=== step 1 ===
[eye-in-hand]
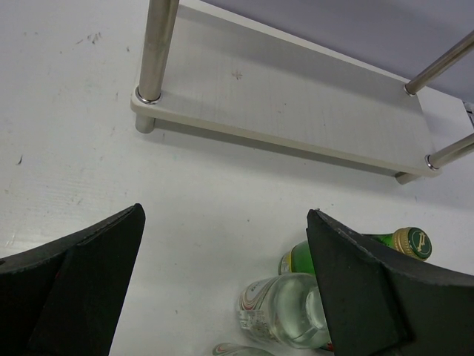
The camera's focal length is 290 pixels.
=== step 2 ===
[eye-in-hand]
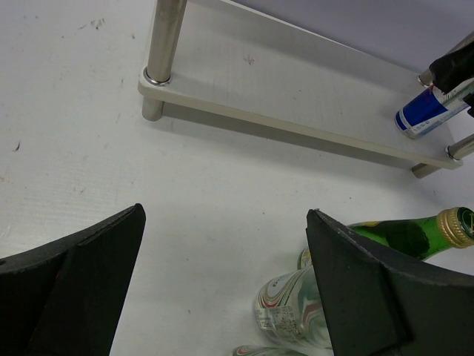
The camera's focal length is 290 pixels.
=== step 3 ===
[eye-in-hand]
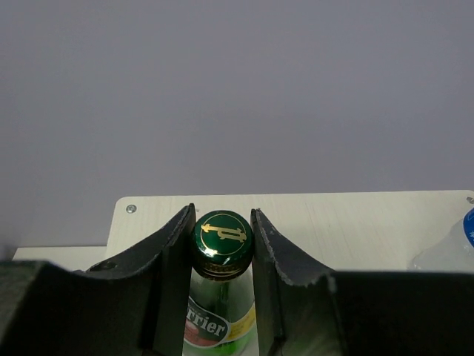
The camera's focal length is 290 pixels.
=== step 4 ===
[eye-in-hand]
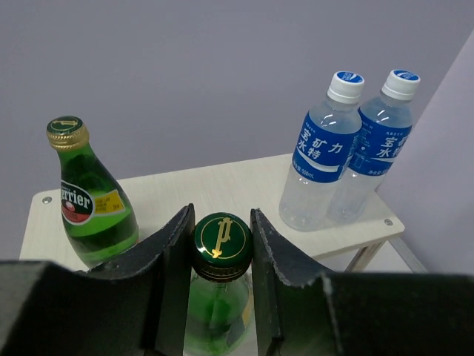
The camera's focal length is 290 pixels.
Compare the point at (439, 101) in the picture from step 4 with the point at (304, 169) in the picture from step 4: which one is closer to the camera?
The point at (304, 169) in the picture from step 4 is nearer.
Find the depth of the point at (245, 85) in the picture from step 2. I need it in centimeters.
Estimated at 35.8cm.
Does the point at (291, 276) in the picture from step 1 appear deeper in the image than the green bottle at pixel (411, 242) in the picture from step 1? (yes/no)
yes
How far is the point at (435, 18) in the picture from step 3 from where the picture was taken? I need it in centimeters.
About 35.2cm.
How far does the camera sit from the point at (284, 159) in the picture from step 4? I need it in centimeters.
Roughly 50.9cm from the viewpoint.
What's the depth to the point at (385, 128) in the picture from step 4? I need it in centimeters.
About 31.2cm.
